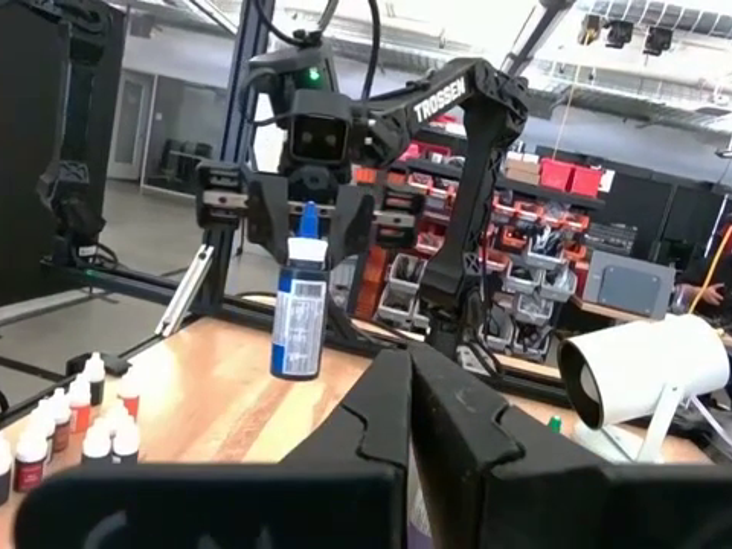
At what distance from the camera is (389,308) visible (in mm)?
2460

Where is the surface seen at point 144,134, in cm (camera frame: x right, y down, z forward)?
(-198.8, -124.9, 437.9)

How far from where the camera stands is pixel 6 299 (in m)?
2.468

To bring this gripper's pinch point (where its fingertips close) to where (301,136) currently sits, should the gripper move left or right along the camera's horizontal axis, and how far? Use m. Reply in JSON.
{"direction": "left", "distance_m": 0.059}

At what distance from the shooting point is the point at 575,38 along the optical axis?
3.678m

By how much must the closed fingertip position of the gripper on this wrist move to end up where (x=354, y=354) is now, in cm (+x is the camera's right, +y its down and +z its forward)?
(-2.6, 9.9, 61.8)

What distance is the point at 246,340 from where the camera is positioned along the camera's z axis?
27.12 inches

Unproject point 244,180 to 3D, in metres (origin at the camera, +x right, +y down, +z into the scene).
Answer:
(-0.096, -0.074, 0.389)

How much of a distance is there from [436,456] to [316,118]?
327 mm

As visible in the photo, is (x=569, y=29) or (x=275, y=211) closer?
(x=275, y=211)

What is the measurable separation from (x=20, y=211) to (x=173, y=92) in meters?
2.326

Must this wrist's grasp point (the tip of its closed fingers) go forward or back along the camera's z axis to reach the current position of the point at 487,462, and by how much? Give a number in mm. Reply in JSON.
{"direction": "back", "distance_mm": 50}

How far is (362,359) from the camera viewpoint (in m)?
0.720

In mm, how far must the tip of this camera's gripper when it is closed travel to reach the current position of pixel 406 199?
302

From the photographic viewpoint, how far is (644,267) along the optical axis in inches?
84.12

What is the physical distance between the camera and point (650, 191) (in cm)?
428.2

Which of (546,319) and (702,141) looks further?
(702,141)

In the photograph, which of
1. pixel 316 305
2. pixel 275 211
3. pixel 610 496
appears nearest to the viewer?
pixel 610 496

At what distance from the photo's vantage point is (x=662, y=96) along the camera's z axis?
155.05 inches

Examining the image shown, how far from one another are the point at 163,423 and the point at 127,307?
2935mm

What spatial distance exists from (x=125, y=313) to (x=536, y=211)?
2.414m

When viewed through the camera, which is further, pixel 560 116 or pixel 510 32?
pixel 560 116

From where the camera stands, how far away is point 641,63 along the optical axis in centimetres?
373.5

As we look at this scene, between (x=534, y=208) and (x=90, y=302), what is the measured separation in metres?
2.642

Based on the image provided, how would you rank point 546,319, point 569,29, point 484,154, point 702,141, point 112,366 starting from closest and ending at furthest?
point 112,366 → point 484,154 → point 546,319 → point 569,29 → point 702,141

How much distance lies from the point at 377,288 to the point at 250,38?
1.917 metres

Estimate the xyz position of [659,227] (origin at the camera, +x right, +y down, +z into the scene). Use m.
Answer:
(2.538, -0.402, 4.281)
